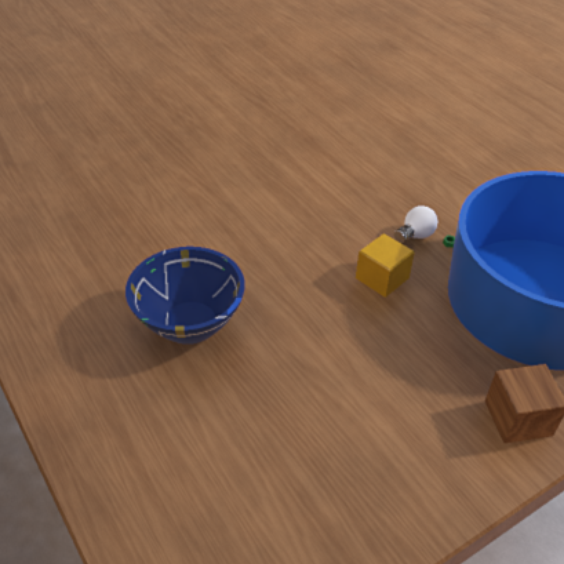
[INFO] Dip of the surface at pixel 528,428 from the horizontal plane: 90 degrees
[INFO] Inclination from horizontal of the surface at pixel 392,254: 0 degrees
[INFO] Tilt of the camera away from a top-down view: 46 degrees
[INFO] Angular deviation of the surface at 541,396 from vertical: 90 degrees
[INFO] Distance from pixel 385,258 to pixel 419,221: 6.4 cm
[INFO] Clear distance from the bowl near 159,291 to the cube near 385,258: 9.2 cm
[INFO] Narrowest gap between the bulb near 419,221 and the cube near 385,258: 2.1 cm
